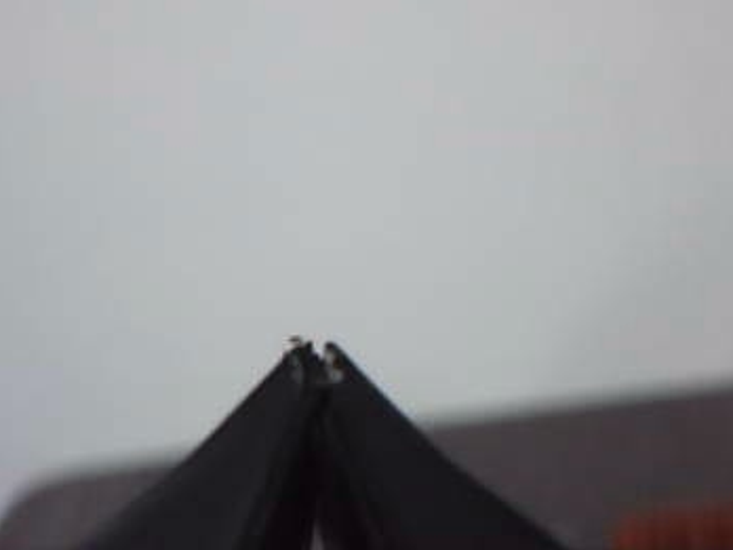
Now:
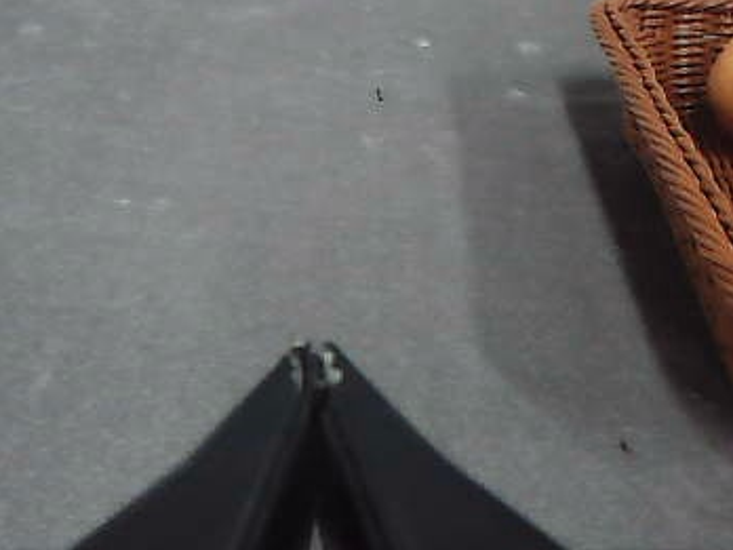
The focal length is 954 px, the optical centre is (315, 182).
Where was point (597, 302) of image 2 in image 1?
out of view
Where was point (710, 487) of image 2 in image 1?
out of view
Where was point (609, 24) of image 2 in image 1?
out of view
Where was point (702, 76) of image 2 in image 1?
out of view
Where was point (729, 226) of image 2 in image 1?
out of view
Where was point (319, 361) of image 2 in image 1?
on the gripper
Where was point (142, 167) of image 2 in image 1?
out of view
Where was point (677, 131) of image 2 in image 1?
out of view
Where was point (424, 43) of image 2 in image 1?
out of view
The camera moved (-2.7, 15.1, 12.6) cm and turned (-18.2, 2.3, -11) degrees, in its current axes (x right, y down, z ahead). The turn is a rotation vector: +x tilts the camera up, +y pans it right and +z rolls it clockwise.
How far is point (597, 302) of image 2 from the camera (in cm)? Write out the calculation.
Match in image 1: out of view, so can't triangulate
Depth ≈ 36.5 cm
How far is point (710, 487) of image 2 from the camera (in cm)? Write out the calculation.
Match in image 1: out of view, so can't triangulate
Depth ≈ 28.9 cm
